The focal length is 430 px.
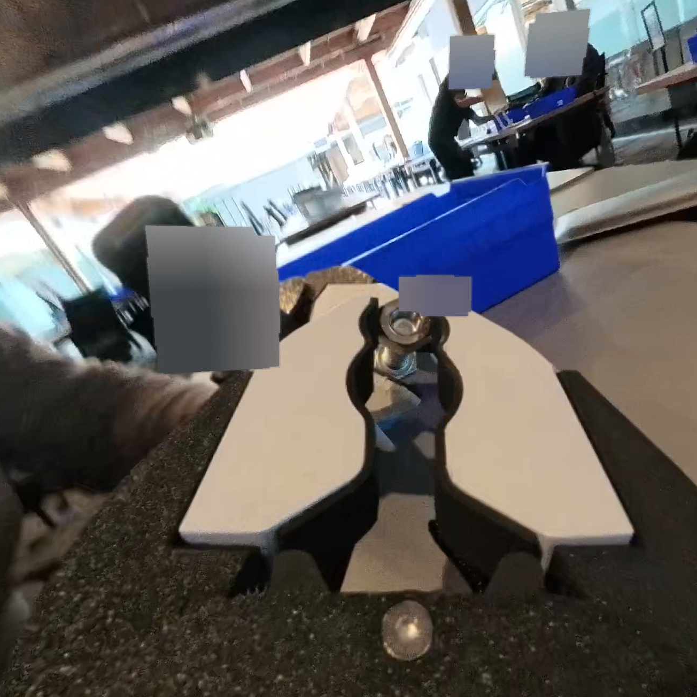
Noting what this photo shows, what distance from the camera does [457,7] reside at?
4.54 m

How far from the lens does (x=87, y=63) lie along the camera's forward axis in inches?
166.74

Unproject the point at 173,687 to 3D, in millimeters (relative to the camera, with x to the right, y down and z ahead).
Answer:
(-17, 34, 49)

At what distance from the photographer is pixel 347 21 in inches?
184.87

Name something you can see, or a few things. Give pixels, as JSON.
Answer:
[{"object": "nut", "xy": [403, 327]}, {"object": "bolt", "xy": [393, 363]}]

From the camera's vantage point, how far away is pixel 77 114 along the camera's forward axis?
4758mm

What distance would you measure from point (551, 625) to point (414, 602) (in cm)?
1.6

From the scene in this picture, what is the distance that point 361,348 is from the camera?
0.10m

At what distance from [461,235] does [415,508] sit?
0.24 meters

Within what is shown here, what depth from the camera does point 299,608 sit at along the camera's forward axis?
0.173 feet

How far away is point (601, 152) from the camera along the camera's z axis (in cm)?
302.7

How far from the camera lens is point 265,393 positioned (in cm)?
9.2

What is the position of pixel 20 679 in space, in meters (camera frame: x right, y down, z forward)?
(-0.035, 0.037, 0.055)
